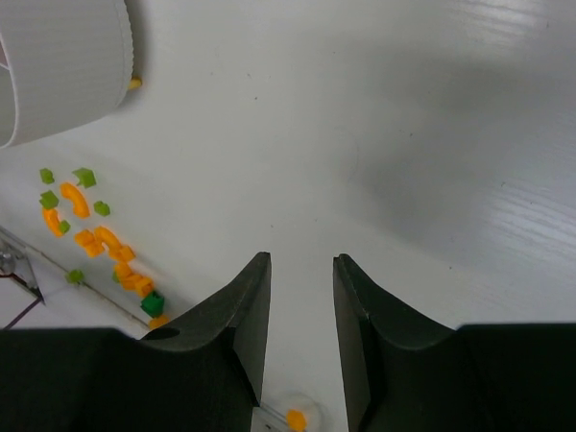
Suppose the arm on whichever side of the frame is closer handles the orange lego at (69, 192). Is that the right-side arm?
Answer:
no
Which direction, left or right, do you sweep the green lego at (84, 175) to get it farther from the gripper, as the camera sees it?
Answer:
left
